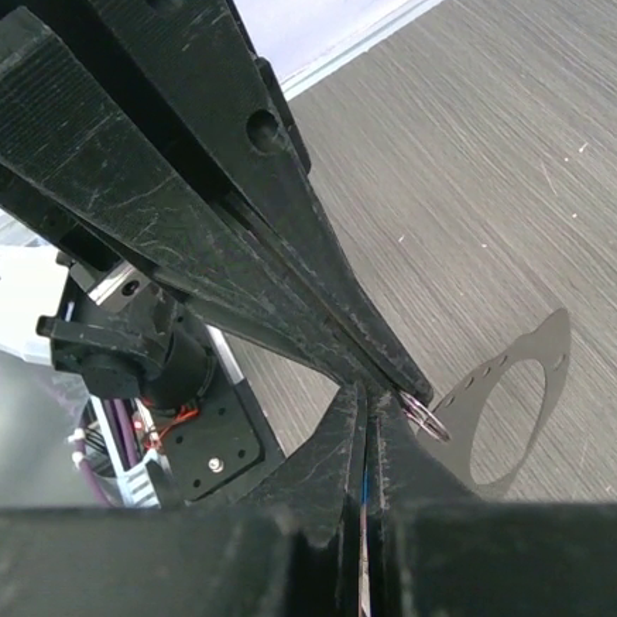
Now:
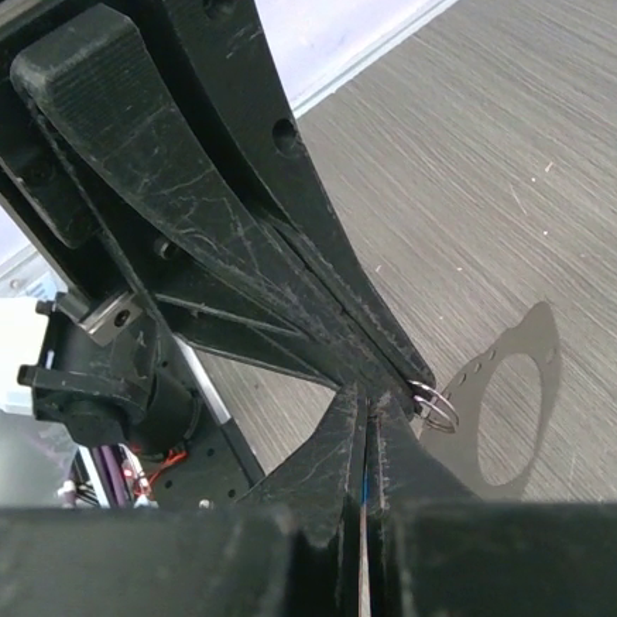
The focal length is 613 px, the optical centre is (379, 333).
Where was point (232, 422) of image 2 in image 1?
[245, 383]
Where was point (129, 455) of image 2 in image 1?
[140, 408]
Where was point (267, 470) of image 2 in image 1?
[278, 434]
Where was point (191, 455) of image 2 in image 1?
[202, 412]
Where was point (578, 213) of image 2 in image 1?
[609, 198]
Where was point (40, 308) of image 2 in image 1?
[60, 259]
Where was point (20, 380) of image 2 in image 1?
[39, 331]
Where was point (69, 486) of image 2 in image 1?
[80, 434]
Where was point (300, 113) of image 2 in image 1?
[329, 70]
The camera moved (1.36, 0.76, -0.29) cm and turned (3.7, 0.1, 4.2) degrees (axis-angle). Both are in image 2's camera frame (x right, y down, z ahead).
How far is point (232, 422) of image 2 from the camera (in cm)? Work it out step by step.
In image 1: (245, 383)
Lens distortion: small
Corrected for the turn = (245, 383) rotated by (-3.7, -0.1, -4.2) degrees = (248, 433)
Shift in x = 248 - 232 = 16 px
Pixels from centre = 248 - 379 = -131 px
Depth = (focal length × move right - pixels from centre × move ahead) / shift = (613 × 1.36 - (-131) × (-0.29)) / 16 = (833.68 - 37.99) / 16 = 795.69 / 16 = 49.7 cm
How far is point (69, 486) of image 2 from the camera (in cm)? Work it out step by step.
In image 1: (80, 434)
Lens distortion: small
Corrected for the turn = (80, 434) rotated by (-3.7, -0.1, -4.2) degrees = (84, 497)
Shift in x = 84 - 69 = 15 px
Pixels from centre = 84 - 379 = -295 px
Depth = (focal length × move right - pixels from centre × move ahead) / shift = (613 × 1.36 - (-295) × (-0.29)) / 15 = (833.68 - 85.55) / 15 = 748.13 / 15 = 49.9 cm
